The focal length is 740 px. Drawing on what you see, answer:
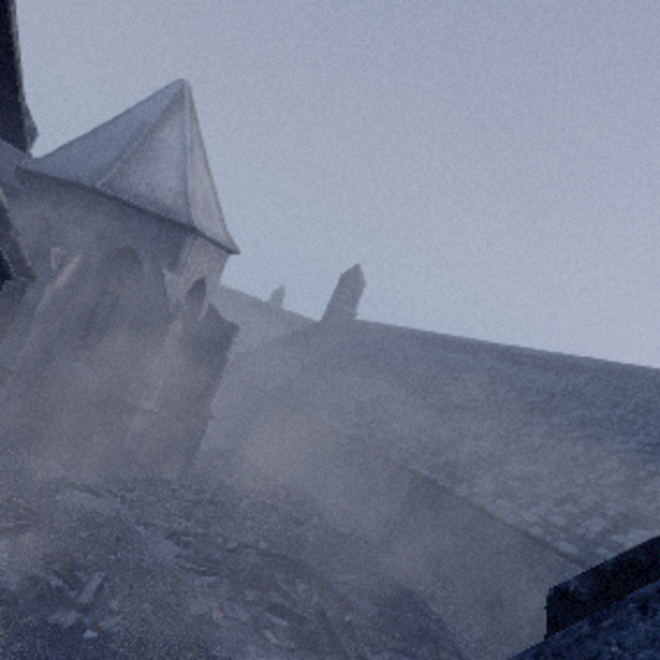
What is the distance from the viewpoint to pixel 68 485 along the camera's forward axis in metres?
19.4

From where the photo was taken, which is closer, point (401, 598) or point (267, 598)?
point (267, 598)

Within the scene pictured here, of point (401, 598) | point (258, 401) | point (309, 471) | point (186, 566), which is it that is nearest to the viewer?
point (186, 566)

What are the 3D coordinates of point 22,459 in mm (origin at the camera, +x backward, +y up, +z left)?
(-19441, -3254, 7503)

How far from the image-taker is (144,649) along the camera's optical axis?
11.1m

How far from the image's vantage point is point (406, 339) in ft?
139

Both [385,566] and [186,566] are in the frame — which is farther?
[385,566]

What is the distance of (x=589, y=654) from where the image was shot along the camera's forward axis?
2049 millimetres

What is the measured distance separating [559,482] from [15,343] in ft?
49.6

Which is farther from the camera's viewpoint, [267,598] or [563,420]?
[563,420]

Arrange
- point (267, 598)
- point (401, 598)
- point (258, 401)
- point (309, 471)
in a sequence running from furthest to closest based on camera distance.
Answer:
point (258, 401)
point (309, 471)
point (401, 598)
point (267, 598)

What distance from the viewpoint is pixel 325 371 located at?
41119 millimetres

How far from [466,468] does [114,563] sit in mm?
12754

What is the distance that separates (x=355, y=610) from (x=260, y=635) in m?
3.11

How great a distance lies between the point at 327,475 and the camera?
31252 mm

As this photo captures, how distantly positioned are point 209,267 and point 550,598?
19776 mm

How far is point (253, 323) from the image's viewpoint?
65.7 meters

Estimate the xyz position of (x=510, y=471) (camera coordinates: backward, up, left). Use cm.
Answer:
(-2224, -437, -565)

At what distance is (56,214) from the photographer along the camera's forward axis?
71.2 feet

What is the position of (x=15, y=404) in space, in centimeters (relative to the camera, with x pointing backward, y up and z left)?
(-2084, -200, 821)

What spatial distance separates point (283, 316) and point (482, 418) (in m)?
42.8

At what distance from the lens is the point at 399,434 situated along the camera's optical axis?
1122 inches

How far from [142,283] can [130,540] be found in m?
8.46
